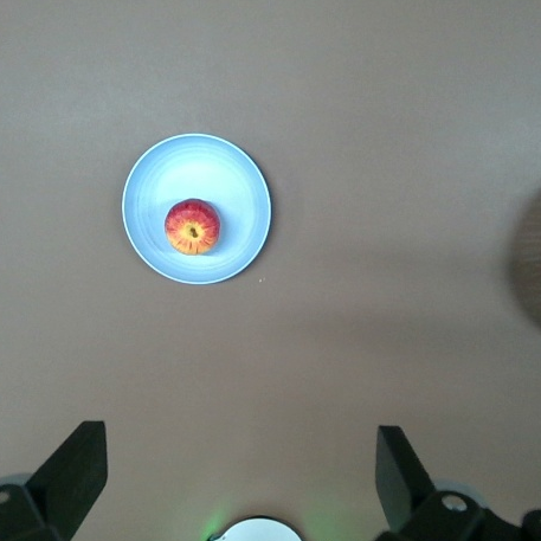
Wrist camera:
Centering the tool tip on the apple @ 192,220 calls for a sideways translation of 8.9 cm to the left.
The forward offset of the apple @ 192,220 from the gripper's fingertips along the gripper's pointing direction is 42.1 cm.
